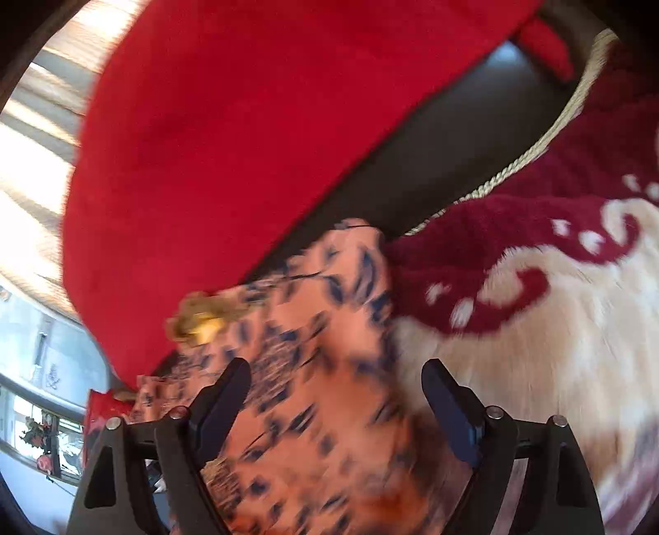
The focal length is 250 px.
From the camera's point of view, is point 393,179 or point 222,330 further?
point 222,330

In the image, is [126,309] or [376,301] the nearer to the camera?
[376,301]

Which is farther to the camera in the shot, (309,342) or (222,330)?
(222,330)

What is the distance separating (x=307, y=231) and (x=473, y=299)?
6.18 inches

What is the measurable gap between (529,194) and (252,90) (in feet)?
0.850

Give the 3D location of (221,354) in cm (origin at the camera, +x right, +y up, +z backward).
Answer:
(-12.2, -7.5, -25.5)

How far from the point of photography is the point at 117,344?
0.499m

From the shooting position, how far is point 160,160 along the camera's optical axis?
0.235m

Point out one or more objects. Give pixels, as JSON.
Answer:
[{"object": "plush blanket", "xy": [556, 288]}]

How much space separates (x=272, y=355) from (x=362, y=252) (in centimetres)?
11.3

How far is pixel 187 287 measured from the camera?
12.79 inches

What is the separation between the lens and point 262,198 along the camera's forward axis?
23.2 centimetres

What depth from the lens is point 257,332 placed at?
228 millimetres

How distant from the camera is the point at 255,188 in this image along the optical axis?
0.229 metres

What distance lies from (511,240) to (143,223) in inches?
17.05

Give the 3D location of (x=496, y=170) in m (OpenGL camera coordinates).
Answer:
(0.139, 0.098, -0.164)

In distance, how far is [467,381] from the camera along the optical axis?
12.7 cm

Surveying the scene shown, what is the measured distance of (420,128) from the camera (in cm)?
16.7
